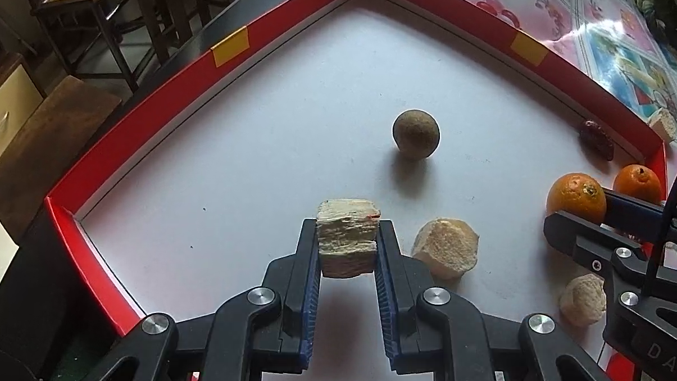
The horizontal direction the pale chunk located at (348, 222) must move in the image to reach the wrinkled dark red date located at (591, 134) is right.
toward the wrinkled dark red date, the camera-relative depth direction for the pale chunk: farther
Sliding the pale chunk over to the wrinkled dark red date would move it in the image in this vertical direction: up.
